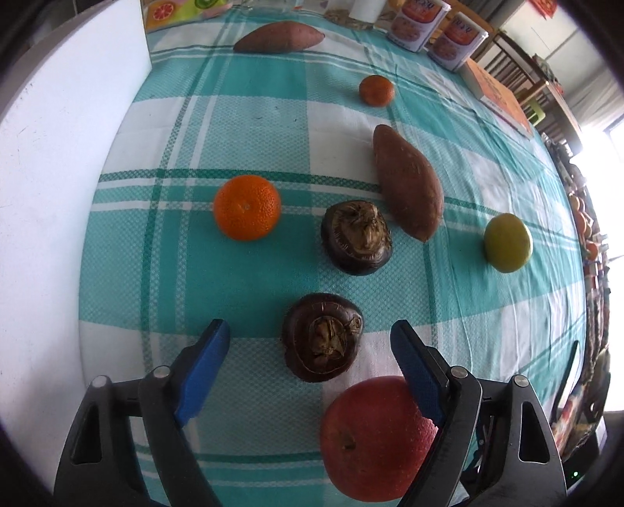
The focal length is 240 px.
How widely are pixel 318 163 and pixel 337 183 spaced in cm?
1.8

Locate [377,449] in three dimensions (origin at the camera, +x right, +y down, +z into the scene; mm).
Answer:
(28, 78, 72)

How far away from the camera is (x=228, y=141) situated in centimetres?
14.0

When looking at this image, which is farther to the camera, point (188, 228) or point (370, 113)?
point (370, 113)

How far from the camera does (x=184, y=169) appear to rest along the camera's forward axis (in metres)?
0.129

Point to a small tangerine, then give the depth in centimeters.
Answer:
[377, 90], 16.2 centimeters

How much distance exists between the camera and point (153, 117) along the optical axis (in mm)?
131

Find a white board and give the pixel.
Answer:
(58, 194)

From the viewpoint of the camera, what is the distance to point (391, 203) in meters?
0.140

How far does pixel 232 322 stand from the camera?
4.64 inches

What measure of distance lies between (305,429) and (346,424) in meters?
0.043

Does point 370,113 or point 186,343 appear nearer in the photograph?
point 186,343

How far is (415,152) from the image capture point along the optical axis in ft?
0.429

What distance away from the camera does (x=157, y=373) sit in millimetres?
65

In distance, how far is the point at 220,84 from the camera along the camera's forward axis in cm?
15.1

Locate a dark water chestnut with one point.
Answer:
(322, 336)

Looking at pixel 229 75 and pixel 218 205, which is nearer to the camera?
pixel 218 205

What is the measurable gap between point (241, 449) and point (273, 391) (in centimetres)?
4.4

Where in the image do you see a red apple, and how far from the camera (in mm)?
(376, 436), 76 mm

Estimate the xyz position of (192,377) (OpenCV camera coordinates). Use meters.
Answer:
(-0.041, 0.041, 0.070)

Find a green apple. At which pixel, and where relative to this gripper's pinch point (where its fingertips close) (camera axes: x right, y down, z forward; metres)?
[508, 242], offset (0.161, -0.048, 0.014)

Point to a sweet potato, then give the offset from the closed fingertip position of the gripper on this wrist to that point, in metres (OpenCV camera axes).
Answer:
(408, 181), offset (0.059, -0.080, -0.002)

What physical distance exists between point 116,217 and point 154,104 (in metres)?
0.100
